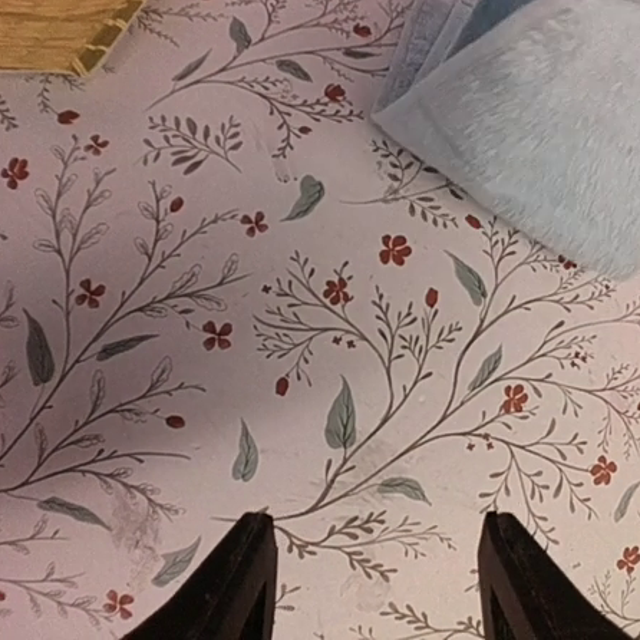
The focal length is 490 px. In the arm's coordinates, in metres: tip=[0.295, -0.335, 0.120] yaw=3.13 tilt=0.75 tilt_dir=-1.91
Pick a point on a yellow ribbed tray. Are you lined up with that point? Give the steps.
Yellow ribbed tray: at (52, 12)
Spot straight below the gripper: (303, 473)
Gap right in the picture ≈ -0.158 m
Gap up in the picture ≈ 0.224 m
Picture right, in the arm's axes = (cos(yaw), sin(yaw)) = (cos(3.13), sin(3.13)) = (-1.000, 0.012)
Picture up, in the arm's axes = (-sin(yaw), cos(yaw)) = (-0.012, -1.000)
Move = gap right × picture right + gap up × picture up = -0.158 × (-1.000, 0.012) + 0.224 × (-0.012, -1.000) = (0.155, -0.226) m
Target = tip + move = (0.295, -0.335) + (0.155, -0.226) = (0.450, -0.561) m
Length of the move = √(0.155² + (-0.226)²) = 0.274 m
Lined up (within 0.02 m)? 0.274 ≥ 0.02, so no
